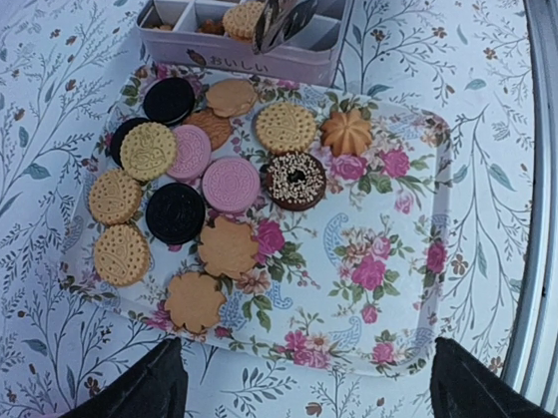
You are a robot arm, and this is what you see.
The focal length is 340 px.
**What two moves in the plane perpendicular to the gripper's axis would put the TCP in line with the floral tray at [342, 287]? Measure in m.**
Right by 0.025 m; down by 0.080 m

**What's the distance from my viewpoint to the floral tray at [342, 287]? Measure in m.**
0.238 m

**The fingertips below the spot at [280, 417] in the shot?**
No

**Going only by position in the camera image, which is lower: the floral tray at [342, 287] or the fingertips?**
The fingertips

